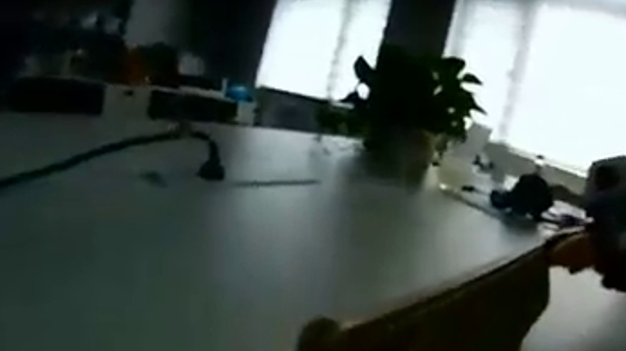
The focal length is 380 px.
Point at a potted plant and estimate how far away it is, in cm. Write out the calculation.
Position in the image: (411, 105)
Edge pixels: (372, 65), (448, 140)
Size in the image = sqrt((448 - 372)^2 + (140 - 65)^2) = 107 px
Actual size: about 31.0 cm
Distance = focal length * actual size / size in the image = 380 * 31.0 / 107 = 110.1 cm
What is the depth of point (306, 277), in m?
0.297
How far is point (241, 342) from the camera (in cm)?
19.5
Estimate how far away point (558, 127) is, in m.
2.194
